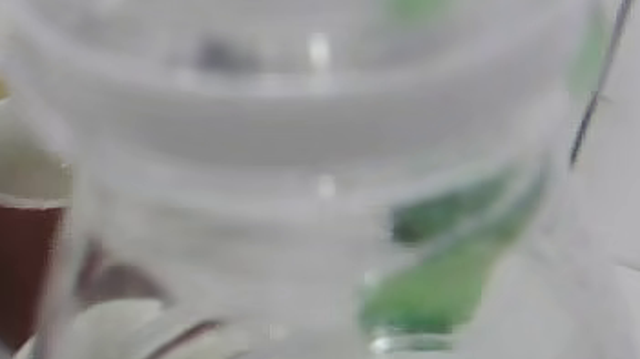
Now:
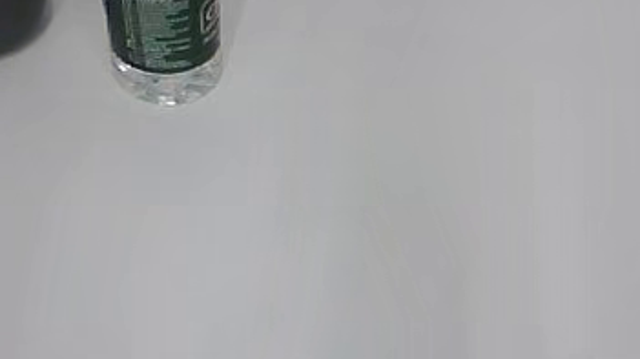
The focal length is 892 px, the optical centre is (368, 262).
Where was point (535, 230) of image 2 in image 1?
out of view
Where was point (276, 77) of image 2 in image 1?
out of view
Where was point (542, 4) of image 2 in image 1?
out of view
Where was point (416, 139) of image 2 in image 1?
out of view
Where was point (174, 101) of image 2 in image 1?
out of view
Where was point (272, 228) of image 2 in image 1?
out of view
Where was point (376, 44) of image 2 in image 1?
out of view
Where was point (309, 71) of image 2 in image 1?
out of view
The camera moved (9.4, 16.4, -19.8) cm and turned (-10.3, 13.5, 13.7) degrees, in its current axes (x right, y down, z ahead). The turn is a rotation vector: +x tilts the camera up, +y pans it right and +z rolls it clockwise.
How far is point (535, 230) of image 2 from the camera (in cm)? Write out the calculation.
Match in image 1: out of view, so can't triangulate
Depth by eye ≈ 45.2 cm
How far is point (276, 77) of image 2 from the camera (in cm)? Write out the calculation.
Match in image 1: out of view, so can't triangulate
Depth by eye ≈ 50.3 cm
